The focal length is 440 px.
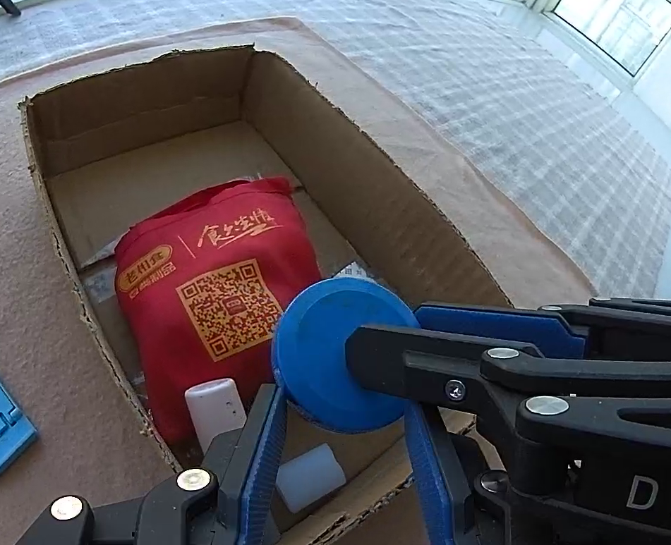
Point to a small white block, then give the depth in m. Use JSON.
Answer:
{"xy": [216, 407], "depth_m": 0.150}

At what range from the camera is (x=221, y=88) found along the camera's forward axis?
0.901ft

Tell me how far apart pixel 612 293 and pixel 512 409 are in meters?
0.370

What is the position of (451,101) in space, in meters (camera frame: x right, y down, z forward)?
(0.130, -0.194, 0.452)

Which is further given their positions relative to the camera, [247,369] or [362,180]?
[362,180]

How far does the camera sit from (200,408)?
0.489ft

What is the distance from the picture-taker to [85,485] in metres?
0.151

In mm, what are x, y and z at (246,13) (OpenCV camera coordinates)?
(-106, -305, 439)

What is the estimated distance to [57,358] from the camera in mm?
178

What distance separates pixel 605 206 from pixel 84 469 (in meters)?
0.557

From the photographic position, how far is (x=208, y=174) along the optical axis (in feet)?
0.871

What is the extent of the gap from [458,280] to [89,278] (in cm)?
19.4

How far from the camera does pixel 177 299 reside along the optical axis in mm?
165

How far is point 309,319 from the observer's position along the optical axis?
12.7 centimetres

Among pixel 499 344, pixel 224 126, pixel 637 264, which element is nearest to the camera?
pixel 499 344

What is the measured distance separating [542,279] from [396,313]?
0.772ft

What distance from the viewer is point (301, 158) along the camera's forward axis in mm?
278
